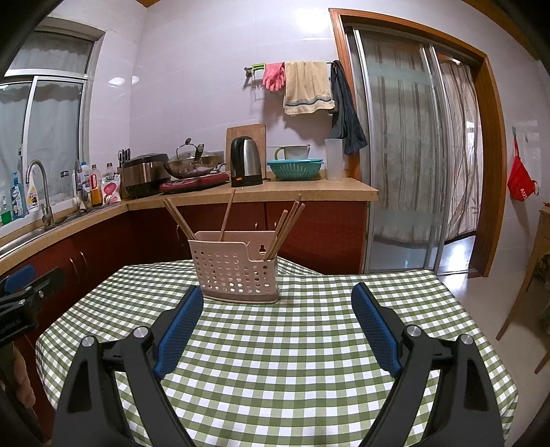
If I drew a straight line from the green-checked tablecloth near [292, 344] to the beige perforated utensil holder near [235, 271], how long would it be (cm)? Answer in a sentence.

The distance is about 18.2 cm.

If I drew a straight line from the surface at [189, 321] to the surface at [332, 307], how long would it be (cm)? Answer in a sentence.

The distance is about 37.1 cm.

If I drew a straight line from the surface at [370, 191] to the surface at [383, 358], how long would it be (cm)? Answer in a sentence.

The distance is about 69.1 cm.

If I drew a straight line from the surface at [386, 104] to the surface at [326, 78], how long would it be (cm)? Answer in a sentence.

The distance is about 61.0 cm.

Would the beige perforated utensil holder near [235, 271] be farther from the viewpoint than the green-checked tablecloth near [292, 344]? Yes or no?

yes

